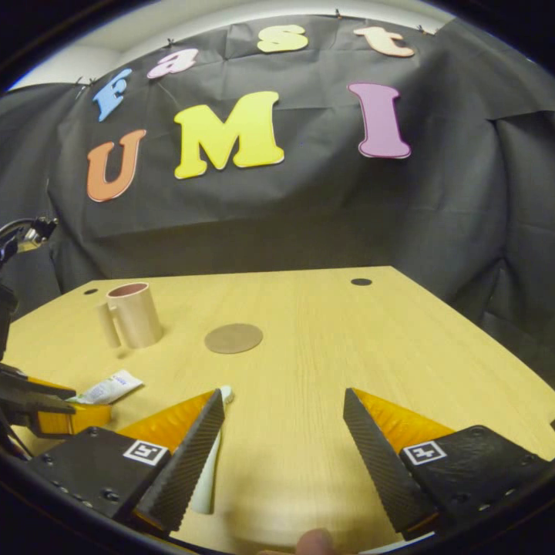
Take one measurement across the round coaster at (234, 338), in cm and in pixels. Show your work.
Real size ≈ 9.5 cm
Edge pixels: (205, 343), (262, 333)
Size in pixels = sqrt((262 - 205)^2 + (343 - 333)^2) = 58 px
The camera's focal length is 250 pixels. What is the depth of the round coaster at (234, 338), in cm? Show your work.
Distance = focal length * real size / size in pixels = 250 * 9.5 / 58 = 40.9 cm
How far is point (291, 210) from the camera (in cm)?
66.0
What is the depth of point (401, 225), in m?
0.647
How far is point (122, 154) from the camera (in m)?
0.646
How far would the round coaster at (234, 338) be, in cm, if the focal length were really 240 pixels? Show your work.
Distance = focal length * real size / size in pixels = 240 * 9.5 / 58 = 39.3 cm
